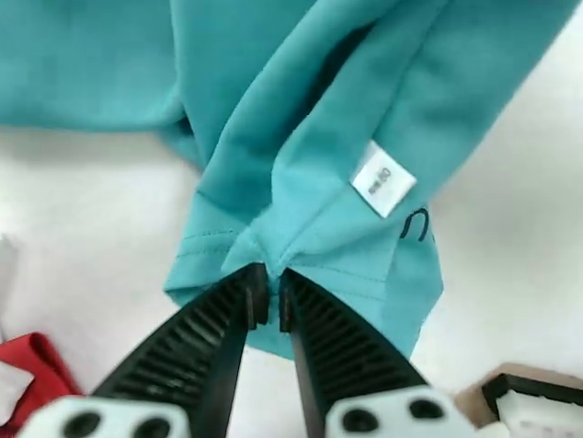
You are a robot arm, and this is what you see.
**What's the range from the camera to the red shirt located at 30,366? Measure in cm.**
21.1 centimetres

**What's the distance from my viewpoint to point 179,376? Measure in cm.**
8.6 centimetres

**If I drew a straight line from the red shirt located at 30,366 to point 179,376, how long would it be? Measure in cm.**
17.2 centimetres

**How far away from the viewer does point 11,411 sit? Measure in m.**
0.212 metres

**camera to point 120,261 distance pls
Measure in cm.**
20.2 centimetres

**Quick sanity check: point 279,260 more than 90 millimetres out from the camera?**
yes

